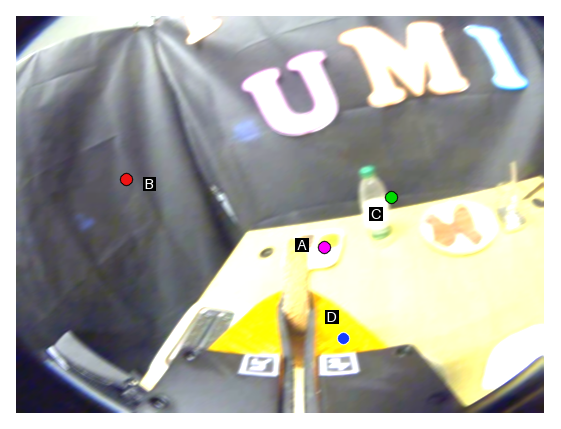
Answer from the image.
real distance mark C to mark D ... 80 centimeters
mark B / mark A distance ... 77 centimeters
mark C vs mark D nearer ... mark D
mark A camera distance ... 60 centimeters
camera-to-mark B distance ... 71 centimeters
